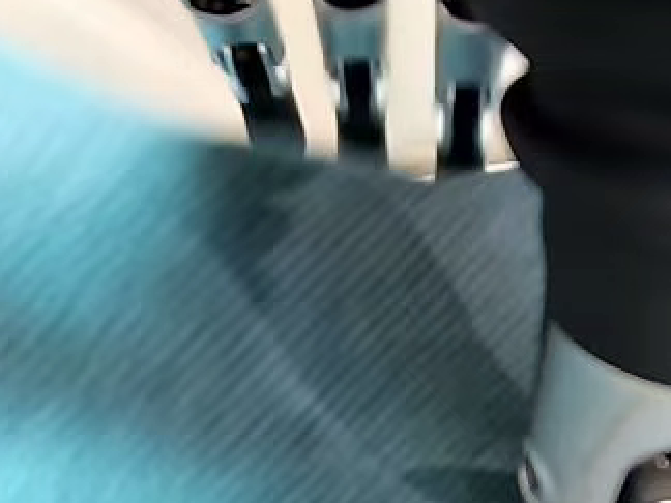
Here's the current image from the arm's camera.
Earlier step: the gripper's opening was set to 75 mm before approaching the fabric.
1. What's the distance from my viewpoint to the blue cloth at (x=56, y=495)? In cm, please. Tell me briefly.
About 12.2 centimetres.
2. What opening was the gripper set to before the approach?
The gripper's opening was set to 75 mm.
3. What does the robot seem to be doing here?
Apparently handling some blue fabric.
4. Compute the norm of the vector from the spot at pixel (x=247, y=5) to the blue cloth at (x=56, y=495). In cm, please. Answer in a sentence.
My estimate is 9.9 centimetres.
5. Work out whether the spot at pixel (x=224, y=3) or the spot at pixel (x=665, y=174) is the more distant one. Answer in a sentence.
It would be the spot at pixel (x=224, y=3).
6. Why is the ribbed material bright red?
It isn't red; it's blue-teal.
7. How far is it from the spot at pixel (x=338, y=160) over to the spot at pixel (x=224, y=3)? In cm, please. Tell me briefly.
About 3.7 centimetres apart.
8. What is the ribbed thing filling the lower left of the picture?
Blue ribbed fabric.
